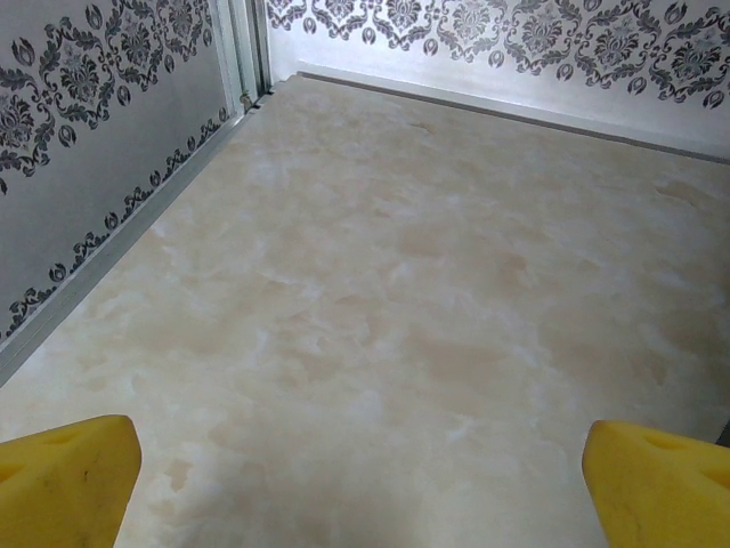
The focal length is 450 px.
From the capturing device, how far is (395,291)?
27.7cm

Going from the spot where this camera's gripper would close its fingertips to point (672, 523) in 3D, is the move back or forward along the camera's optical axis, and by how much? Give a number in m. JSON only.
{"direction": "back", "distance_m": 0.024}

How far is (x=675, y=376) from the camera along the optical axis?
247 mm

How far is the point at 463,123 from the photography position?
1.332ft

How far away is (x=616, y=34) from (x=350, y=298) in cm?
31.1

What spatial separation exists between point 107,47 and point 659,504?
1.253 feet

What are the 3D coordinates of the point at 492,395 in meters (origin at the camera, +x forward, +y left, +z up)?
(0.235, -0.069, -0.064)

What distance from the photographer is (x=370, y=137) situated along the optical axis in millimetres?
385

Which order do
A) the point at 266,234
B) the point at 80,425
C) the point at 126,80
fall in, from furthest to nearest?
the point at 126,80 > the point at 266,234 > the point at 80,425

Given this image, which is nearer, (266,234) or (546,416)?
(546,416)

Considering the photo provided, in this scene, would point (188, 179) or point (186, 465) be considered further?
point (188, 179)

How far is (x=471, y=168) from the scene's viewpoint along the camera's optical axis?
0.363m

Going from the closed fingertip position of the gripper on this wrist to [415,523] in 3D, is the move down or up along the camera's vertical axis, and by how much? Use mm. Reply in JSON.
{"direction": "down", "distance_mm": 74}

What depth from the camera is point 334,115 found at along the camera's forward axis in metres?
0.405

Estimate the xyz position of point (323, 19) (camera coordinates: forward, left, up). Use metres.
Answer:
(0.422, 0.035, 0.241)

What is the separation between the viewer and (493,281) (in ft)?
0.938

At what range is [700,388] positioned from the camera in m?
0.243

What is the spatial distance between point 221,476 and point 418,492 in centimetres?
9.0

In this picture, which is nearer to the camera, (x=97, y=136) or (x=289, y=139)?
(x=97, y=136)

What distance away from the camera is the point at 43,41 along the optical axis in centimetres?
26.6

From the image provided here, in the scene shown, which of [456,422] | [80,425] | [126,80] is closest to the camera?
[80,425]

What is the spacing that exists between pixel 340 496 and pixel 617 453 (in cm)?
14.6

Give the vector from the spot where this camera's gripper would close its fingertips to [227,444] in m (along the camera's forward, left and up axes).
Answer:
(0.119, 0.065, -0.046)

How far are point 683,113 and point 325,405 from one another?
0.392 metres

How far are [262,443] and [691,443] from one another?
178 millimetres

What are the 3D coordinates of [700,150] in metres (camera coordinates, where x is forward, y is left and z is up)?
(0.396, -0.304, 0.111)

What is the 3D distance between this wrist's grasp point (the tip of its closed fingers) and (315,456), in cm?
13.0
